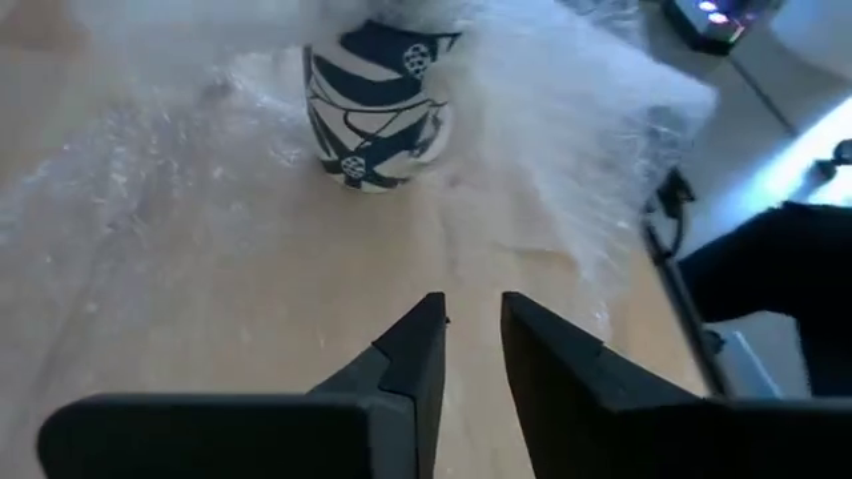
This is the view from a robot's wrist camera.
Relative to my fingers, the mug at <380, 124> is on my left.
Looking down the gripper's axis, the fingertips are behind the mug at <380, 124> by 10.2 centimetres.
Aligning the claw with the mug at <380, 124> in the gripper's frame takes 3.3 centimetres to the left and 4.0 centimetres up.
